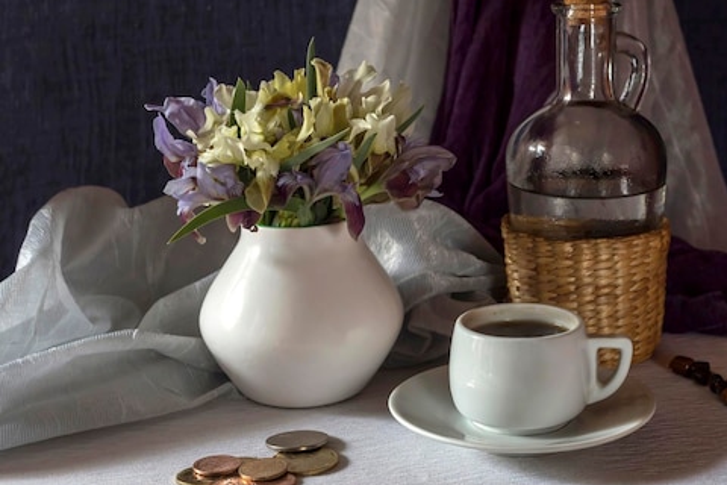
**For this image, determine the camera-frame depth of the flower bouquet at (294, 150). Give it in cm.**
~92.0 cm.

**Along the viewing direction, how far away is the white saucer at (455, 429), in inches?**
~35.6 in.

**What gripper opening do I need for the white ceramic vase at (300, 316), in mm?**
~95 mm.

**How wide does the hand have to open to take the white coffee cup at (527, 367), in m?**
~0.080 m.

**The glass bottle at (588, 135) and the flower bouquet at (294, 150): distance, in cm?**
~16.2 cm.

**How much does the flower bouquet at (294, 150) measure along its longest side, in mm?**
~130 mm.

